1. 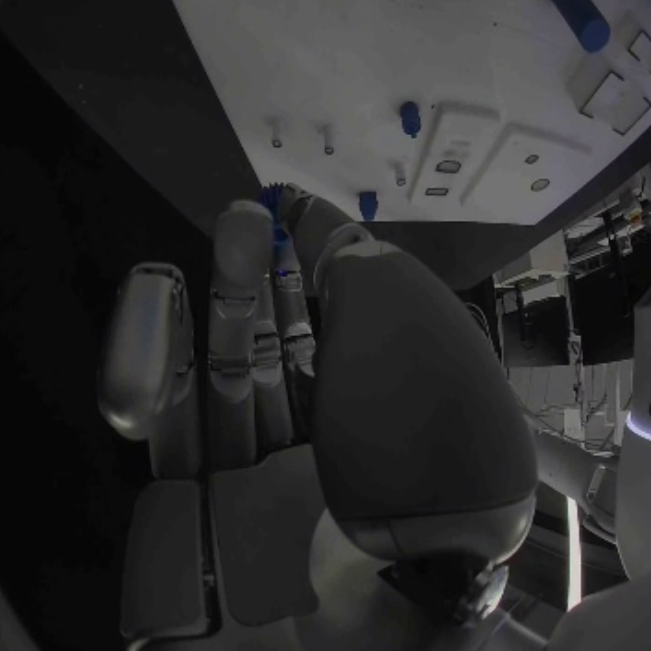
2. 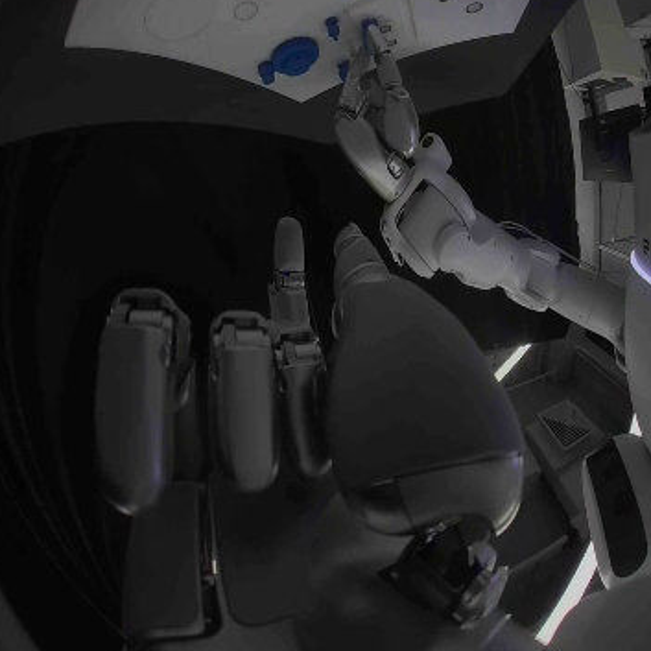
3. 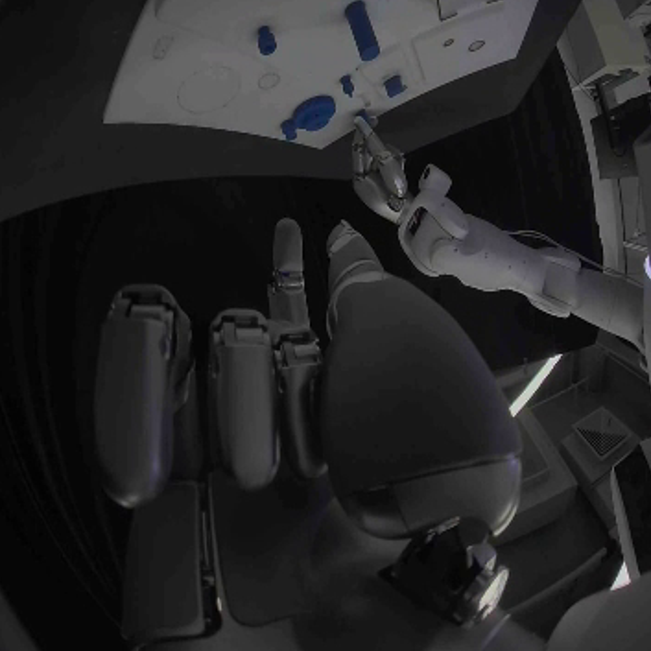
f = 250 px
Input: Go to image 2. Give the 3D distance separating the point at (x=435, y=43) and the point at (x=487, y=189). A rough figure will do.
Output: 1093mm.
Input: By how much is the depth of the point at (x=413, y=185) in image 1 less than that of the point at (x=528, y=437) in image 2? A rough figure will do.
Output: 1702mm.
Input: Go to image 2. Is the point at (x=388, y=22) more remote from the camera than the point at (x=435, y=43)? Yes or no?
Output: No.
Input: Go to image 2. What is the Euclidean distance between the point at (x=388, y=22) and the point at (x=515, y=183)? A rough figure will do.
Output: 1308mm.
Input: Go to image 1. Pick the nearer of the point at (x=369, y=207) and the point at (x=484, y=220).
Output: The point at (x=369, y=207).
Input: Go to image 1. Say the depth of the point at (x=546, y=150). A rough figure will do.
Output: 144mm.
